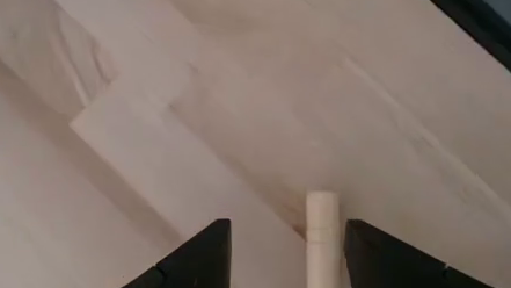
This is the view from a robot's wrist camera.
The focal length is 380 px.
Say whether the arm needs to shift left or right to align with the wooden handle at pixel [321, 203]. right
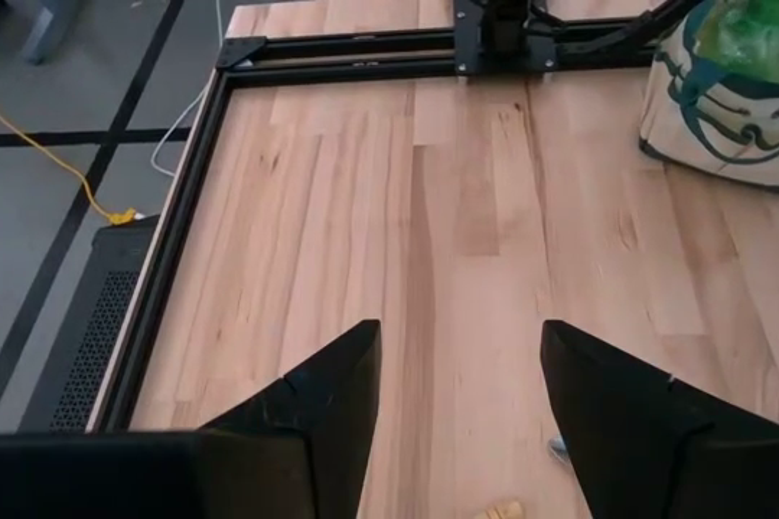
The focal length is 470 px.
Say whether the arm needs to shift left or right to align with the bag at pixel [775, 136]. right
